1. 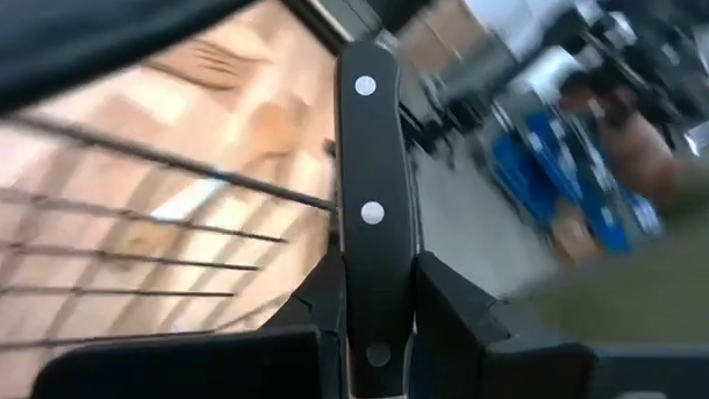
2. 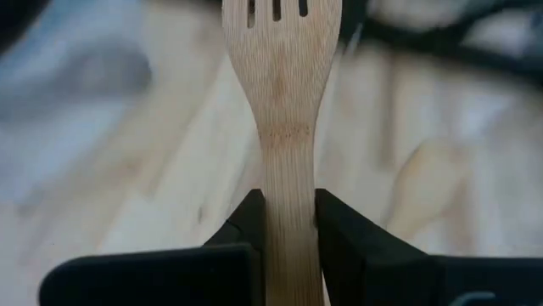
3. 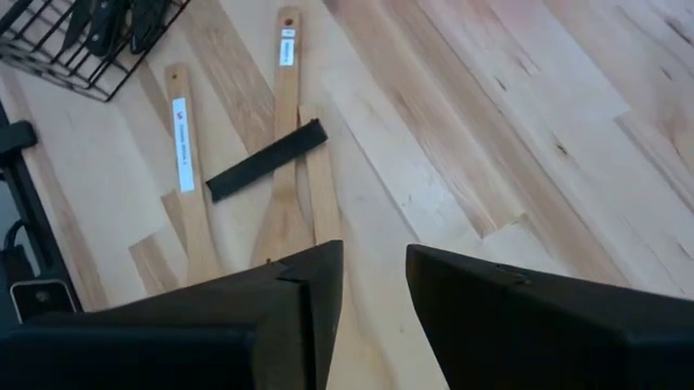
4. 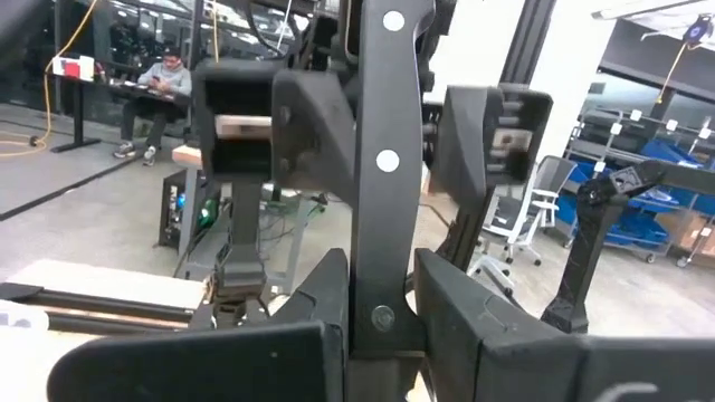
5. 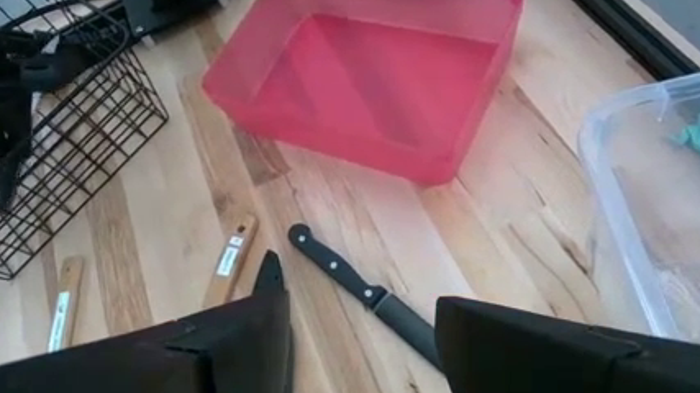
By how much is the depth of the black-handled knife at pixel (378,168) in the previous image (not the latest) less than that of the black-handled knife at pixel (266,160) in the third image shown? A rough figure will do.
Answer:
21 centimeters
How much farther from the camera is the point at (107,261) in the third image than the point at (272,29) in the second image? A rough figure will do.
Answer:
20 centimeters
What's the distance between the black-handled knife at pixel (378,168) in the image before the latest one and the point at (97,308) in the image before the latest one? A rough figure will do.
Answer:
73 centimeters
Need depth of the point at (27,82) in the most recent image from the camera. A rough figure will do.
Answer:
44 centimeters
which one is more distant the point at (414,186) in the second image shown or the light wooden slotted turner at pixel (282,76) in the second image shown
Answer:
the point at (414,186) in the second image shown
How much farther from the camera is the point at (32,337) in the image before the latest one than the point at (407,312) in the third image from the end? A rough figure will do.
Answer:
10 centimeters
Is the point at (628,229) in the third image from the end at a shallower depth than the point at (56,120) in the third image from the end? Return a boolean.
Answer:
true
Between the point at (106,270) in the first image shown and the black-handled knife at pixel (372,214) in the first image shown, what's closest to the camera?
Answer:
the black-handled knife at pixel (372,214) in the first image shown
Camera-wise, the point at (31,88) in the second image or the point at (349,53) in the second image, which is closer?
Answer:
the point at (31,88) in the second image
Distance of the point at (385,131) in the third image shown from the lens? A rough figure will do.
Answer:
31 centimeters
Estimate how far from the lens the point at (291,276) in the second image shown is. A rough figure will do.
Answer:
9 centimeters
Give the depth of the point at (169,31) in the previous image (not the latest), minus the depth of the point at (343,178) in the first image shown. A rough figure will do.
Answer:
410 centimeters
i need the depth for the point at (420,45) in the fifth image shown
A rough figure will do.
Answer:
56 centimeters
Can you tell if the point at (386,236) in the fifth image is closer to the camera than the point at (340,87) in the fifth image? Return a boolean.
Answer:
true
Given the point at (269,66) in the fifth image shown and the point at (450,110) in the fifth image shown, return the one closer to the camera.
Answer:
the point at (450,110) in the fifth image shown
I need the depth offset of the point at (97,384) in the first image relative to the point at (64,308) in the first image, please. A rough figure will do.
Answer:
-17 centimeters
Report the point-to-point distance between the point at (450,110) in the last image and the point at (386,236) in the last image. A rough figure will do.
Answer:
14 centimeters
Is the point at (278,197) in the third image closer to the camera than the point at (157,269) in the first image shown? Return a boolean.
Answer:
false
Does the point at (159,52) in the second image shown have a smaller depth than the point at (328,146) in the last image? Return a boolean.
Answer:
true
